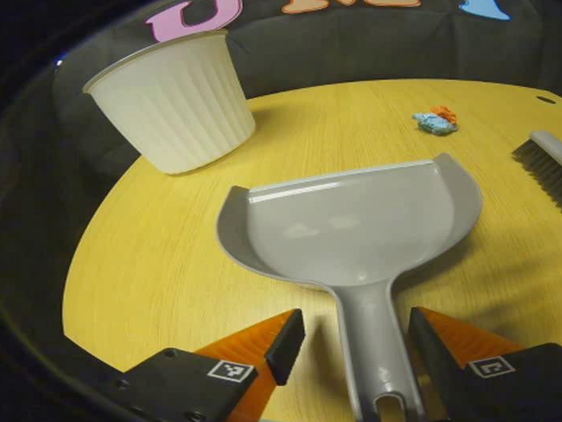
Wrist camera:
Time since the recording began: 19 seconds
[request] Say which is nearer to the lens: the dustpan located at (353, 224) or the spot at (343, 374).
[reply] The spot at (343, 374)
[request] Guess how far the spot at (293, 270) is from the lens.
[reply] ~18.2 centimetres
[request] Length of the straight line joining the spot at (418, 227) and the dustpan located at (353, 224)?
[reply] ~5.1 centimetres
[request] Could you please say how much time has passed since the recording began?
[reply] 19 seconds
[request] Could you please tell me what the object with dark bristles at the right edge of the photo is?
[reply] It appears to be a small brush, partly out of view.
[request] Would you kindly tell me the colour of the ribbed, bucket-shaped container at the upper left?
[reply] The container is white or off-white.
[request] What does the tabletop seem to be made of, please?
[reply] It seems to be made of wood or a wood-look laminate.
